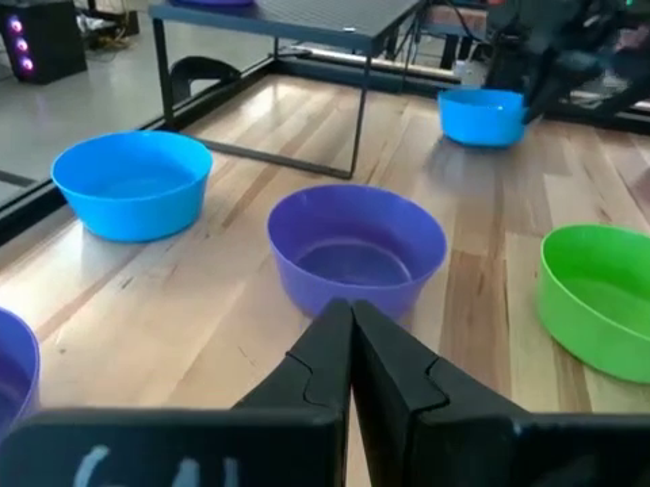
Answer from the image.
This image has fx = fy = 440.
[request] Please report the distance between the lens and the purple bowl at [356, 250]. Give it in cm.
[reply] 33.8cm
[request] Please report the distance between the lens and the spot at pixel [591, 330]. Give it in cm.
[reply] 24.7cm
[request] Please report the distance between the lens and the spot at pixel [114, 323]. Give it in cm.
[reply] 26.2cm
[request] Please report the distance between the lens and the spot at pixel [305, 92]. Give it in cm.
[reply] 62.2cm
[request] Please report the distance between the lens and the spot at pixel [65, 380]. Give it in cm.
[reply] 22.9cm
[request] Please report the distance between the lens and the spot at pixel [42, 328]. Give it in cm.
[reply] 25.4cm
